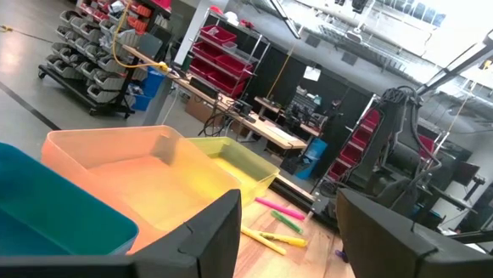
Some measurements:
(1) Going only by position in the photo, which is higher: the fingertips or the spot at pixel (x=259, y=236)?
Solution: the fingertips
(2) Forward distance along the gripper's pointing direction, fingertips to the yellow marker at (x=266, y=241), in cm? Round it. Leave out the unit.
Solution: 32
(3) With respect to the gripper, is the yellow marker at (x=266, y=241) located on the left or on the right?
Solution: left
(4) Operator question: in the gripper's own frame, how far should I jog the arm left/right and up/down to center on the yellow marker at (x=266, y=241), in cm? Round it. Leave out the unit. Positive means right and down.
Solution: -1, 26
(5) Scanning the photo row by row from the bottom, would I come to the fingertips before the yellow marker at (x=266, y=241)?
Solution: no
